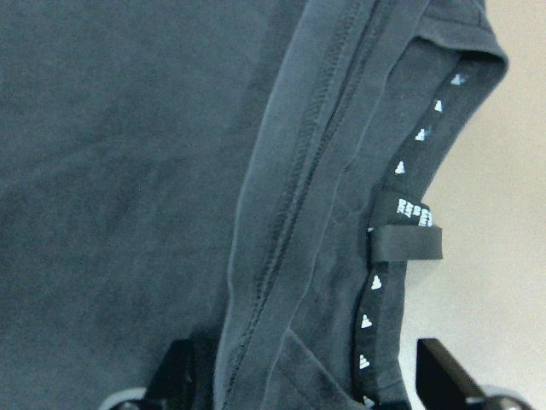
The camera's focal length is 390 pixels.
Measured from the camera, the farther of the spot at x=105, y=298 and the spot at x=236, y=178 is the spot at x=236, y=178.
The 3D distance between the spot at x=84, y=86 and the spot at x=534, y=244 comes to 26 cm.
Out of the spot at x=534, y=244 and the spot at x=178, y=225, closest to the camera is the spot at x=178, y=225.
